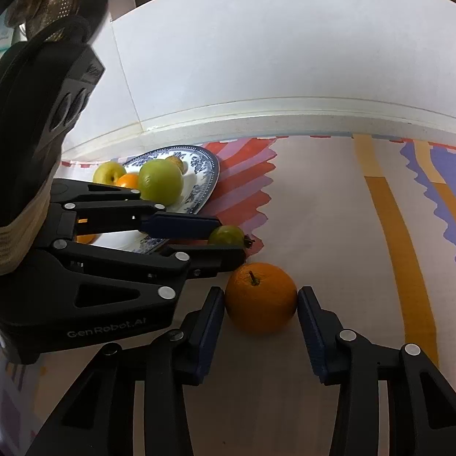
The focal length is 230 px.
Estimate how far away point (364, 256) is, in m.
0.148
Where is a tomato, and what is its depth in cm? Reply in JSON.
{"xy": [226, 235], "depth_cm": 14.7}
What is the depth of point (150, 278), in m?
0.089
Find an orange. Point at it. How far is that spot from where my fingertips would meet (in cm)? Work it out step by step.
Where the fingertips would meet: pixel (262, 293), depth: about 12.9 cm
Orange: pixel (260, 297), depth: about 10.3 cm
Ahead = object depth - fingertip depth = 10.3 - 12.9 = -2.6 cm
Right of the fingertips: about -0.1 cm
Down from the fingertips: about -0.6 cm
Total distance = sqrt(ahead^2 + right^2 + down^2) = sqrt((-2.6)^2 + (-0.1)^2 + (-0.6)^2) = 2.7 cm
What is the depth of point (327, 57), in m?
0.194
